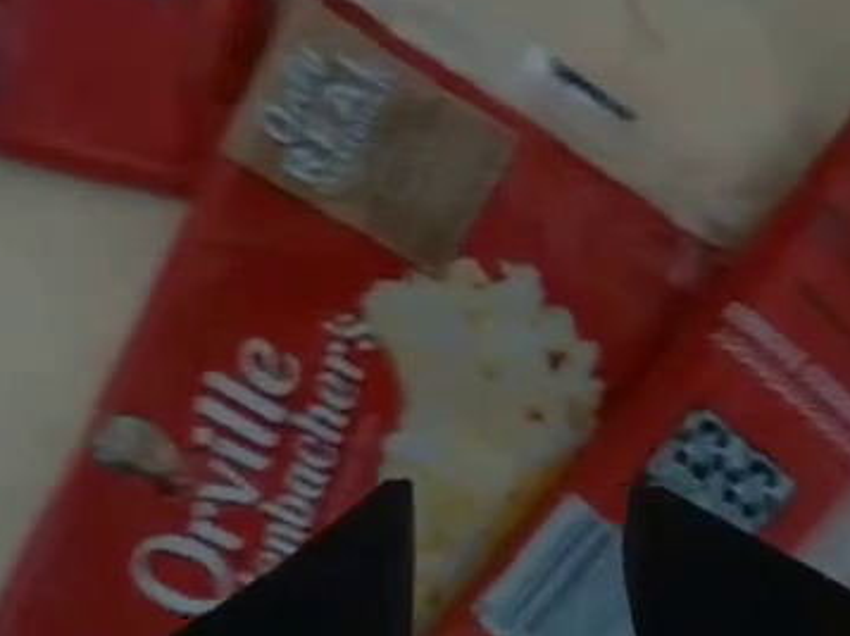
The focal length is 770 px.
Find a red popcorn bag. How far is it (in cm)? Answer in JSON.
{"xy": [425, 287], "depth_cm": 14.6}
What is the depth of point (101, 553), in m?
0.15
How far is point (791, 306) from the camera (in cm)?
15.0
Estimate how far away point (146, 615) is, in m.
0.15
